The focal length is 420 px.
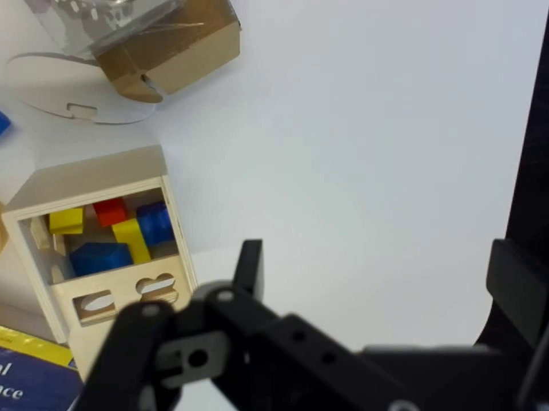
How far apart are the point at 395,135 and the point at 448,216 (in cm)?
19.8

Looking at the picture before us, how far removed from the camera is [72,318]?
0.427 metres

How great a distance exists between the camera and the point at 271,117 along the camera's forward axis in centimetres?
55.5

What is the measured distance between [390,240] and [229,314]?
2.028 ft

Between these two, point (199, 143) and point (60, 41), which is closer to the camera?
point (60, 41)

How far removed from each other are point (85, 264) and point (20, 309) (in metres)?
0.137

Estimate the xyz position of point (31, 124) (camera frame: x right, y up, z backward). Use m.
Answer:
(-0.264, 0.089, -0.472)

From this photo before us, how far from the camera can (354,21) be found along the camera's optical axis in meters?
0.545

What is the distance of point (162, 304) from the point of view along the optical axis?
0.362 feet

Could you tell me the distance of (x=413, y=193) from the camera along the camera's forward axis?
2.210 feet

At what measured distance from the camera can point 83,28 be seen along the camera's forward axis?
30.8 centimetres

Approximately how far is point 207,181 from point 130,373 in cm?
47.7

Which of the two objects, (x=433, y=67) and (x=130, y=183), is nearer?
(x=130, y=183)

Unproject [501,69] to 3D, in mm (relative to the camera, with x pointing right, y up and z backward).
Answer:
(358, 214, -645)

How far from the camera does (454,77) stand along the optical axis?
0.621 metres

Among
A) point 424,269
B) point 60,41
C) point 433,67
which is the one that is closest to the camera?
point 60,41

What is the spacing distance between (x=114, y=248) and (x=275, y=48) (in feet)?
1.011

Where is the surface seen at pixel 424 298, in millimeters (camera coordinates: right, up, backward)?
(279, -173, -765)

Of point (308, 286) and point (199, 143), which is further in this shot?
point (308, 286)

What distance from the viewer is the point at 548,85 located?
1685 mm

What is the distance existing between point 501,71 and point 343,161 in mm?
298

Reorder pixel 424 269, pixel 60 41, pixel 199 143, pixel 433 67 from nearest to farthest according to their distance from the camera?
1. pixel 60 41
2. pixel 199 143
3. pixel 433 67
4. pixel 424 269

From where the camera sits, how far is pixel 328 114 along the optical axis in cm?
57.9
